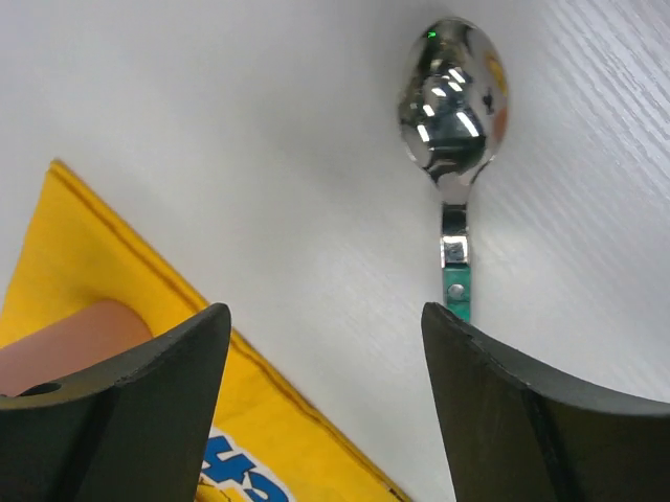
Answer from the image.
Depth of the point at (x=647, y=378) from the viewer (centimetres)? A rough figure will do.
~18 centimetres
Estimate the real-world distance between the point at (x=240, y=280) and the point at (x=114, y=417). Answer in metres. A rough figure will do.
~0.18 metres
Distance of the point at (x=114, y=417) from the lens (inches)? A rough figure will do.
~3 inches
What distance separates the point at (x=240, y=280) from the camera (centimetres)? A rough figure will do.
~25 centimetres
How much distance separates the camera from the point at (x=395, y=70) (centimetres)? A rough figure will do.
~17 centimetres
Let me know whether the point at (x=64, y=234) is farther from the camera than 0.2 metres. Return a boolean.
True
